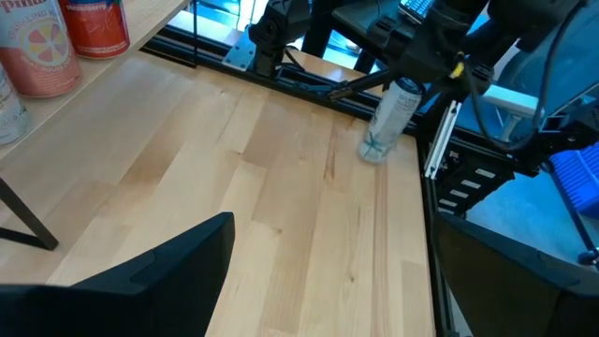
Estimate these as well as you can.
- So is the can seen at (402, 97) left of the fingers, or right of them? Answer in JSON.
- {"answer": "right"}
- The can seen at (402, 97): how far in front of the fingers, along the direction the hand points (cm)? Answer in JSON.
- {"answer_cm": 39.2}
